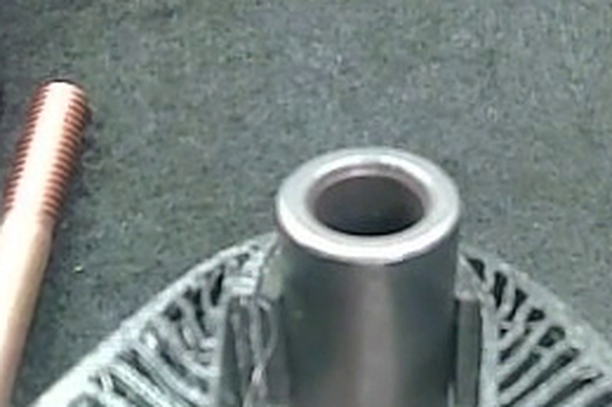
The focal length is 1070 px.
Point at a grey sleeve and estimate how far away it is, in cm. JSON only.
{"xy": [368, 318], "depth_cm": 11.0}
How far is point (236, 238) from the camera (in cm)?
19.6
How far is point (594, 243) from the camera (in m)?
0.186
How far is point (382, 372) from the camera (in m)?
0.114
